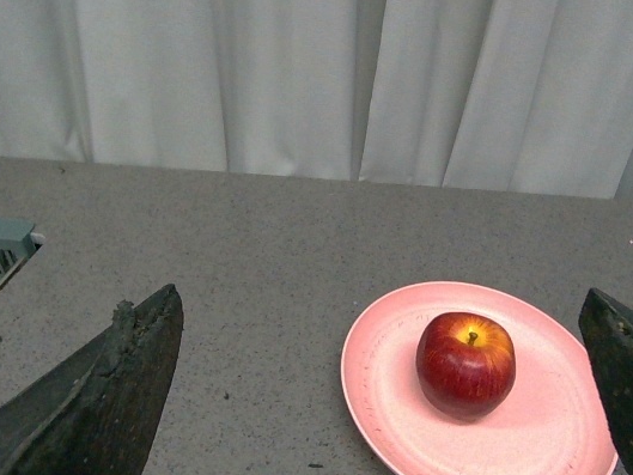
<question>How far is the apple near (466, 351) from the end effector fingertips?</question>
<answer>11.4 inches</answer>
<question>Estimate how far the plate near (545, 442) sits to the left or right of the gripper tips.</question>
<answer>6.2 inches to the right</answer>
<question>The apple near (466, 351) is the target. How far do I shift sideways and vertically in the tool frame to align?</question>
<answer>3.6 inches to the right and 8.0 inches down</answer>
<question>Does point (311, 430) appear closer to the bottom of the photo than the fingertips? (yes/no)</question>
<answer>yes</answer>
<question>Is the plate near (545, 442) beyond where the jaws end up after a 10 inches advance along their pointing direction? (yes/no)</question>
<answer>no</answer>
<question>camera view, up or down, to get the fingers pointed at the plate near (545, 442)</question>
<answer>down</answer>
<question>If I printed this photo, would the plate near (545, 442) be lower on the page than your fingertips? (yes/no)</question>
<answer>yes</answer>
